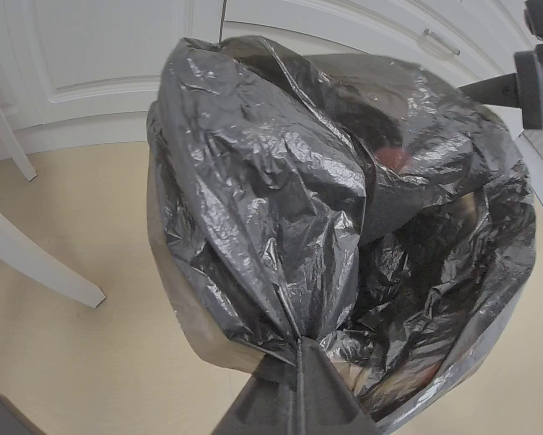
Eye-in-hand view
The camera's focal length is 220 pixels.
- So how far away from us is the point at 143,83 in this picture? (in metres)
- Depth: 0.338 metres.
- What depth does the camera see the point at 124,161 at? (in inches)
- Roughly 16.5 inches from the viewpoint.
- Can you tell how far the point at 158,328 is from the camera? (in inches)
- Approximately 10.8 inches.
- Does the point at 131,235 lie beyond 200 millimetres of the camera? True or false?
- true
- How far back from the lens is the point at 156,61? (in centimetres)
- It's 31.0 centimetres away.
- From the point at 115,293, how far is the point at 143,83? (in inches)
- Roughly 14.3 inches in a straight line.
